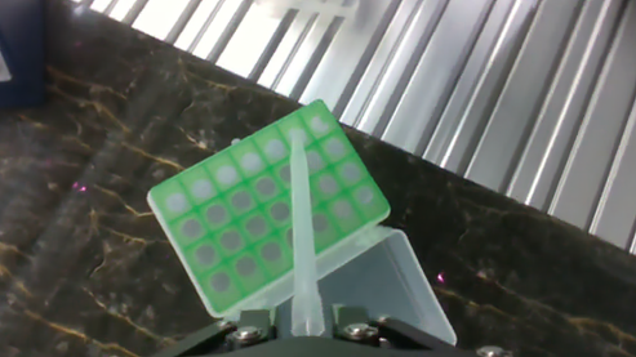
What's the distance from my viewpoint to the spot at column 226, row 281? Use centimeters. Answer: 33.8
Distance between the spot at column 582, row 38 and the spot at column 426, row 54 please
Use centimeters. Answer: 15.7
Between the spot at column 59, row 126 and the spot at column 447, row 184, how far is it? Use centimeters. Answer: 32.8
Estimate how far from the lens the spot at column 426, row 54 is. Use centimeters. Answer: 53.4
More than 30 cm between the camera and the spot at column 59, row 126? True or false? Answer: true
